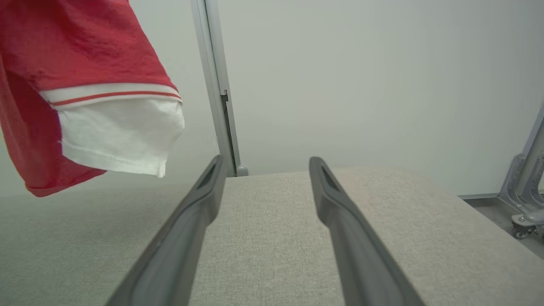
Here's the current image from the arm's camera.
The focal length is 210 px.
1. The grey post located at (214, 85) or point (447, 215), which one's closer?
point (447, 215)
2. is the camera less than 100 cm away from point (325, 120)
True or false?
true
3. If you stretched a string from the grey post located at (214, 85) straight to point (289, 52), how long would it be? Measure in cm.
Somewhere around 23.3 cm.
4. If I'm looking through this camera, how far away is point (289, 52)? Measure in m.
That's 0.571 m.
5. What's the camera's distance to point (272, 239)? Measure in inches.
10.1 in or so.
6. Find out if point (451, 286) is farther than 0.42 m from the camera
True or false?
false
